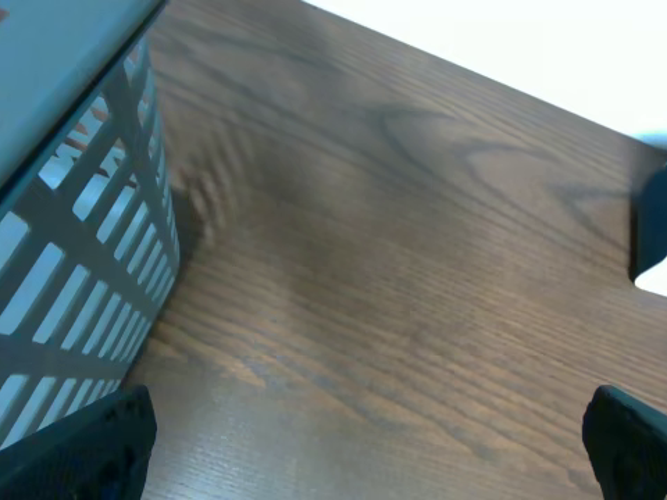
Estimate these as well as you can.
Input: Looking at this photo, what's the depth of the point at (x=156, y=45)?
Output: 42.0 cm
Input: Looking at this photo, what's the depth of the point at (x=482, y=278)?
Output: 38.2 cm
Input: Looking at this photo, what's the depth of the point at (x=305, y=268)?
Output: 36.6 cm
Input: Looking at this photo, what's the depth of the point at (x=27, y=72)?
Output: 10.2 cm
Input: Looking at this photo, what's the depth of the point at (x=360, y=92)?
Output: 42.9 cm
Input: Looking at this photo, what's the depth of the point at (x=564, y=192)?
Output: 42.2 cm
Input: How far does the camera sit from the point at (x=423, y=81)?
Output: 44.3 cm
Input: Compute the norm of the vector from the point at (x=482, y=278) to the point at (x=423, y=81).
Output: 20.6 cm
